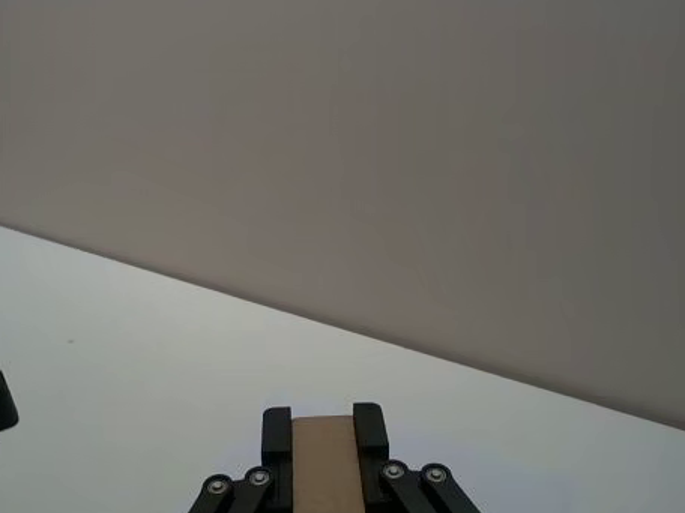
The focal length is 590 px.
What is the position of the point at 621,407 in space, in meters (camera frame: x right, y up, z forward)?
(0.212, -0.116, 0.460)

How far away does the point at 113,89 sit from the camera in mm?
558

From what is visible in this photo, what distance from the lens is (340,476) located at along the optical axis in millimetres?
153

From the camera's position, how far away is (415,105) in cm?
44.2

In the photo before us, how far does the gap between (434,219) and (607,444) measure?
0.203 m

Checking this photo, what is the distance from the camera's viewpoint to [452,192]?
45.4 centimetres

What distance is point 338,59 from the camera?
45.3 cm

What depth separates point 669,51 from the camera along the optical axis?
0.363 m

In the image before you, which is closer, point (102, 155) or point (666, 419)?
point (666, 419)

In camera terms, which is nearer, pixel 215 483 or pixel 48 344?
pixel 215 483

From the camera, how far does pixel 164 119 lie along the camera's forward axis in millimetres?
545

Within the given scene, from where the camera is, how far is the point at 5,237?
2.220 feet

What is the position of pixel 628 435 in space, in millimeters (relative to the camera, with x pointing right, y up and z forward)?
(205, -129, 432)

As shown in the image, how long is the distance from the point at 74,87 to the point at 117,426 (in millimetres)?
355

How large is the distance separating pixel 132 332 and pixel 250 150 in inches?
7.58

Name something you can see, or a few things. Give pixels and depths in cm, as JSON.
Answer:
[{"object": "stamp", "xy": [328, 474], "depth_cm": 15.3}]

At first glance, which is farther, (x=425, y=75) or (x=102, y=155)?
(x=102, y=155)

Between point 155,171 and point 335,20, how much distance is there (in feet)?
0.791
